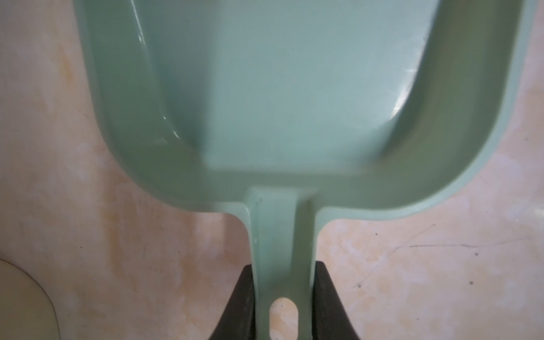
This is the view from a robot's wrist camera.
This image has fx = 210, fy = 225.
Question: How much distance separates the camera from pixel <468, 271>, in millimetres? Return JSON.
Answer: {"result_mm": 110}

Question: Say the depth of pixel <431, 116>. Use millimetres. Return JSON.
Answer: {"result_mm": 86}

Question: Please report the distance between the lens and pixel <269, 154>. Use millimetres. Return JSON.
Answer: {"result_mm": 102}

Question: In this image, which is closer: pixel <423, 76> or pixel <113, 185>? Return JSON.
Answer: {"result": "pixel <423, 76>"}

